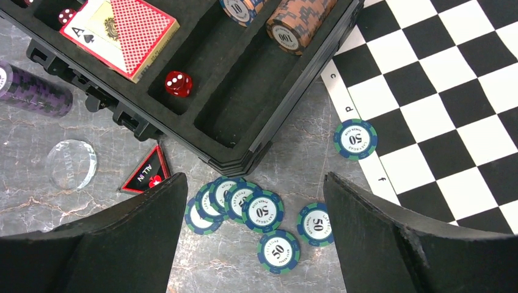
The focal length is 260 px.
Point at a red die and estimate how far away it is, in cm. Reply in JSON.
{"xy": [178, 83], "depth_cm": 22.7}
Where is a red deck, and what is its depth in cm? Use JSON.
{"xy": [122, 30], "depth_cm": 22.9}
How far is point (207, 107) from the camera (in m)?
0.220
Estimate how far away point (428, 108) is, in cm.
24.6
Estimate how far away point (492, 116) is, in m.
0.237
